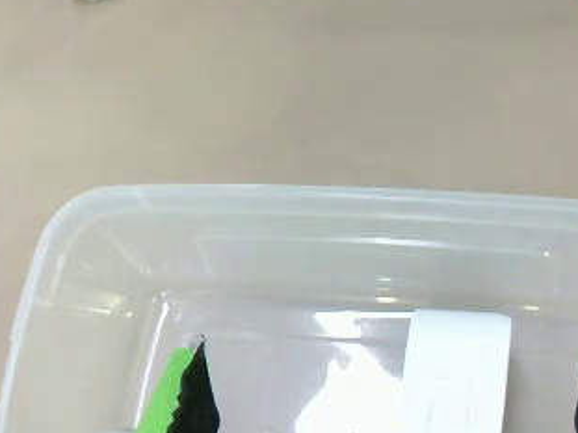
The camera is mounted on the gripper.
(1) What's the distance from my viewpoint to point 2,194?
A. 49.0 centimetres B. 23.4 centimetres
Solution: A.
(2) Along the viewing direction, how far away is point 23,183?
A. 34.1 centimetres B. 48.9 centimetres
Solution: B.
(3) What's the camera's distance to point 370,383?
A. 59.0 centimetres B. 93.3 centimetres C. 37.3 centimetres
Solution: C.
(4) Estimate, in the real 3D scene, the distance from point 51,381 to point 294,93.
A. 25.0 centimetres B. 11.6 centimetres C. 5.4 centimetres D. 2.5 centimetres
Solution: A.
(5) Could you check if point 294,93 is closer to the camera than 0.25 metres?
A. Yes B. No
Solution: B.
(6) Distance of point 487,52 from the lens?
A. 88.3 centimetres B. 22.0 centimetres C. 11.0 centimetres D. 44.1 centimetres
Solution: D.
